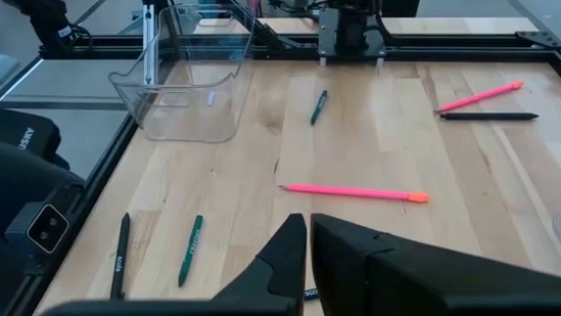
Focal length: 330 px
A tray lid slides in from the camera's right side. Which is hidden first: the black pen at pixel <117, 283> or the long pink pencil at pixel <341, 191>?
The long pink pencil.
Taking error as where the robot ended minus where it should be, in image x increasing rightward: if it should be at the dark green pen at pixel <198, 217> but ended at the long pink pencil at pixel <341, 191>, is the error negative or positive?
Positive.
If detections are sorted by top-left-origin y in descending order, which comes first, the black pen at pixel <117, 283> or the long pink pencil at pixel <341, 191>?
The black pen.
